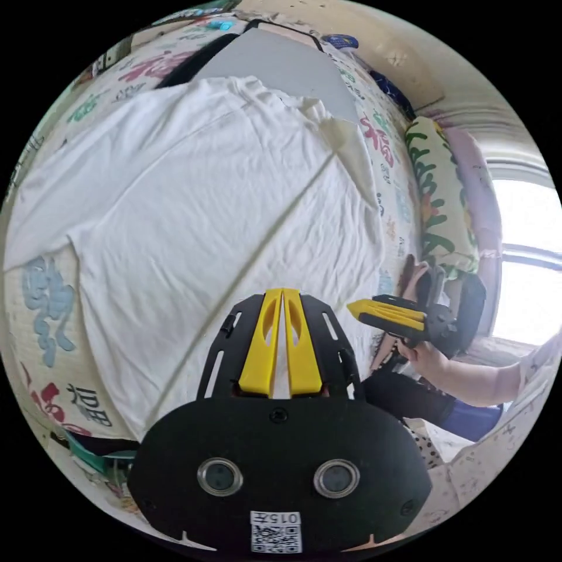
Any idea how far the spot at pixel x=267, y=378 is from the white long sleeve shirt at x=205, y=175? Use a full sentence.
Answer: The distance of the spot at pixel x=267, y=378 from the white long sleeve shirt at x=205, y=175 is about 182 mm.
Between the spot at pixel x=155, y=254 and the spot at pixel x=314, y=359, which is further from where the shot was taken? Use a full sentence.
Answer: Seen from the camera, of the spot at pixel x=314, y=359 and the spot at pixel x=155, y=254 the further one is the spot at pixel x=155, y=254.
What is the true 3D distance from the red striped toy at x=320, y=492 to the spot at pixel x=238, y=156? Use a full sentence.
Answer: I can't answer that: there isn't a red striped toy in the photo.
